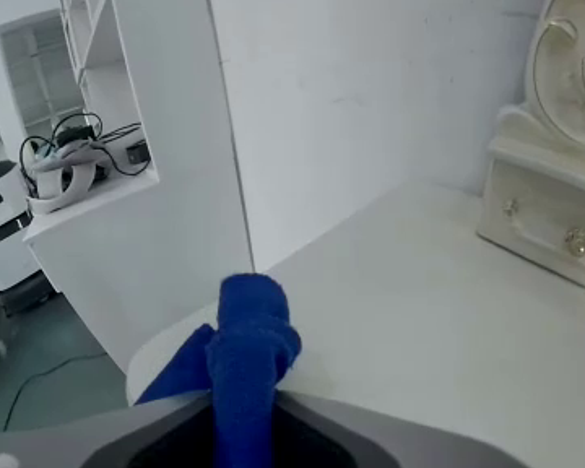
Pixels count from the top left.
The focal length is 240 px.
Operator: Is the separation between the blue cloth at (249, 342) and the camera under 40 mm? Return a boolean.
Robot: False
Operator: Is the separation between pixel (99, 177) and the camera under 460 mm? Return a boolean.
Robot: False
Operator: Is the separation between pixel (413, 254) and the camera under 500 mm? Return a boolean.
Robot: True
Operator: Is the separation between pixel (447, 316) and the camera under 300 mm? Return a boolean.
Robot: True
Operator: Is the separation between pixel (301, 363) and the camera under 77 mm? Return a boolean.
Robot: False
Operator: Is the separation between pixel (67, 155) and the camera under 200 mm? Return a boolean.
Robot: False
